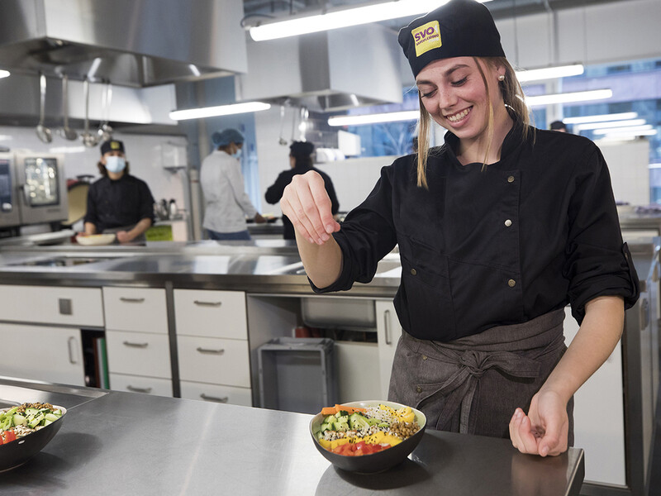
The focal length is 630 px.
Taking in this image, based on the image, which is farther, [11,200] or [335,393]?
[11,200]

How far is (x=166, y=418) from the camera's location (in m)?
1.27

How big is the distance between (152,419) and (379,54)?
225 inches

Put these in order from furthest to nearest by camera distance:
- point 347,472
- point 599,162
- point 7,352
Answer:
point 7,352, point 599,162, point 347,472

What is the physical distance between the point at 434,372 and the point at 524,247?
31cm

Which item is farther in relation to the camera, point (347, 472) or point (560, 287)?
point (560, 287)

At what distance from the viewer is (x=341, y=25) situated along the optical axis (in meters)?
3.04

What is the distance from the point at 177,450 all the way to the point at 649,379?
89.9 inches

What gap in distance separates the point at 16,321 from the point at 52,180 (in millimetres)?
2790

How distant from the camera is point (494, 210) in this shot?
1231 millimetres

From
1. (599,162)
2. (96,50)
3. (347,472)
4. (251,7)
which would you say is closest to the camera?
(347,472)

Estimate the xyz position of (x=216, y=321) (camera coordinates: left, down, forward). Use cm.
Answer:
(53, 34, 298)

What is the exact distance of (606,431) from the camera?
2.41 metres

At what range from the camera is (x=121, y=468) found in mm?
1065

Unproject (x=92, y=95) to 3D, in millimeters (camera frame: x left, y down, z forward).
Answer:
(2323, -1486, 6160)

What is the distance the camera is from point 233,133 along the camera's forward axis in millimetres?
5738

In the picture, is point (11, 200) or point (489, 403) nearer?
point (489, 403)

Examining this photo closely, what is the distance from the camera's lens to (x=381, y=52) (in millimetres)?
6508

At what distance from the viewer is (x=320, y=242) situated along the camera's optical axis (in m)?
1.05

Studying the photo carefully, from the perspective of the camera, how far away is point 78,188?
22.3 ft

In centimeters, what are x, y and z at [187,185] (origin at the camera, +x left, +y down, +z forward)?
(200, -87, 885)

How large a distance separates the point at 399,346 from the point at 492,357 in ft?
0.76

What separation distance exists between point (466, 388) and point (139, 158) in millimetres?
7266
